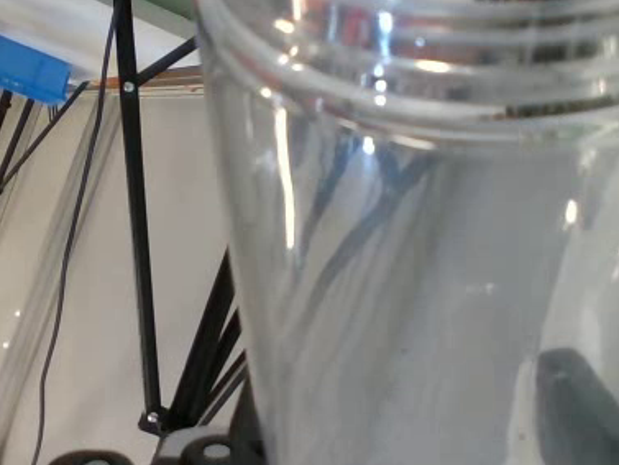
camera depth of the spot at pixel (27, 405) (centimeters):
311.1
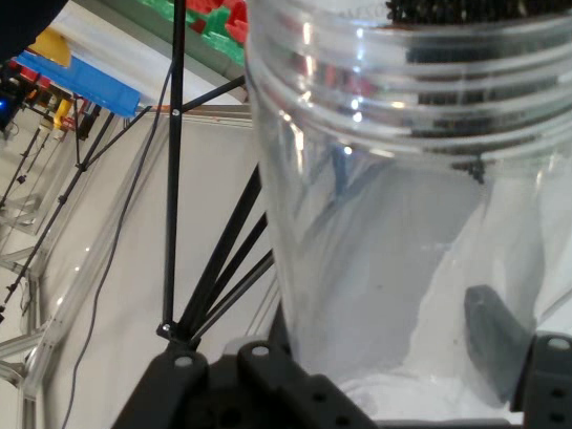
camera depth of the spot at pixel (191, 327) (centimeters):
87.4
